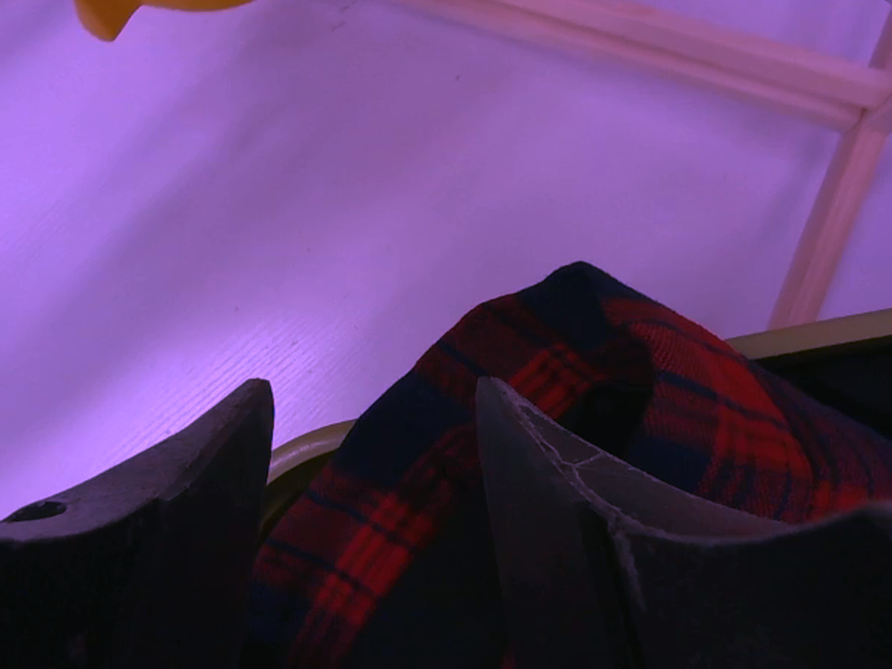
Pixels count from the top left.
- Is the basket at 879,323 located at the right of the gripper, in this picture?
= yes
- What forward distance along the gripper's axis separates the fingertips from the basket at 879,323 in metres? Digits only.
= 0.048
